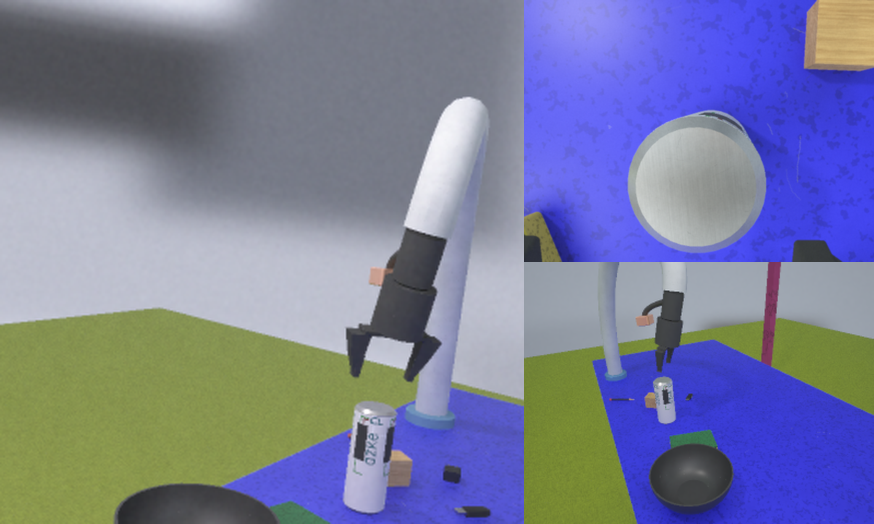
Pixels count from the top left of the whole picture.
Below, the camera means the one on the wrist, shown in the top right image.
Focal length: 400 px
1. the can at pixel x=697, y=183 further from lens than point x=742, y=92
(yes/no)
No
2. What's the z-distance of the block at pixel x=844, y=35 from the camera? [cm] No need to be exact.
Roughly 23 centimeters from the viewpoint.
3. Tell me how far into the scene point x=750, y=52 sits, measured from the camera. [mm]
I'd estimate 277 millimeters.
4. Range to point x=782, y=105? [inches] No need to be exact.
The camera is 11 inches from point x=782, y=105.
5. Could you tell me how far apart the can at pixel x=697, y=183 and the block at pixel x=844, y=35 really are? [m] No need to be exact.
It comes to 0.14 meters.
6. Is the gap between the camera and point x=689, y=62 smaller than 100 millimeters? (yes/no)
No
